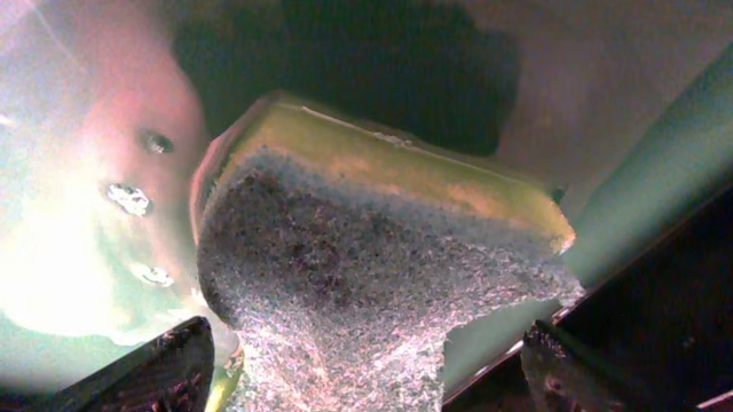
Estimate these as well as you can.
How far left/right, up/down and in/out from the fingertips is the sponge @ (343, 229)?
0.3 cm to the left, 4.3 cm up, 1.9 cm back

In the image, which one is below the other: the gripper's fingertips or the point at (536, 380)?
the point at (536, 380)

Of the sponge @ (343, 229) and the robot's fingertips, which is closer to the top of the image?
the sponge @ (343, 229)

